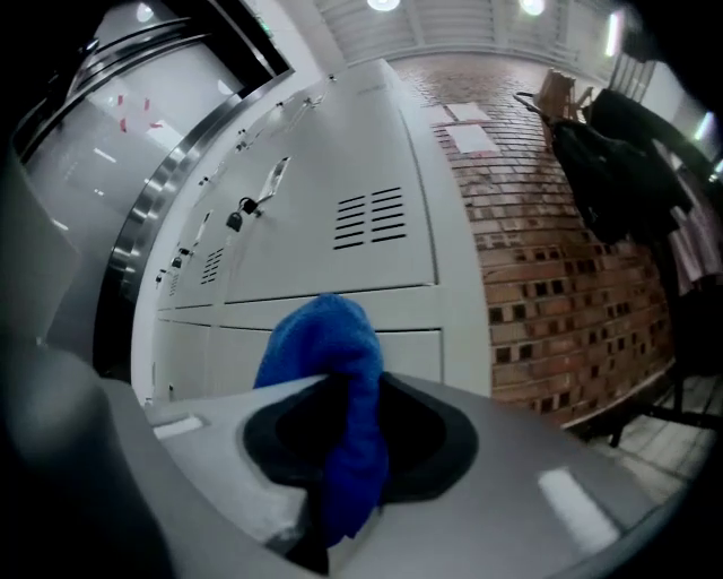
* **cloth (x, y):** (360, 424)
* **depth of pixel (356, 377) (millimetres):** 96
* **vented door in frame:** yes
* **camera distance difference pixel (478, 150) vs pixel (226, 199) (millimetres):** 289
